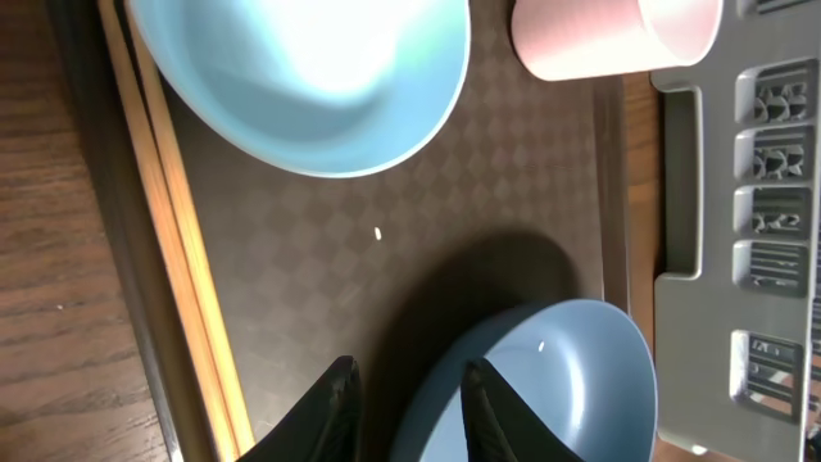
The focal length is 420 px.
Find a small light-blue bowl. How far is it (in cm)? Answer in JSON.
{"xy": [302, 76], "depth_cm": 18.5}
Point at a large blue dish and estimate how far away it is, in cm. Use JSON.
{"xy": [539, 385], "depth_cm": 28.3}
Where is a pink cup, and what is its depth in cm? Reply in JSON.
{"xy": [616, 36], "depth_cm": 19.3}
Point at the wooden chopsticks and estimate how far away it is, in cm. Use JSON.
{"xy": [168, 257], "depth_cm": 16.2}
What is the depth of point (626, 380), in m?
0.277
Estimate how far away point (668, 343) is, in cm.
35.7
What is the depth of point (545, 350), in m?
0.278
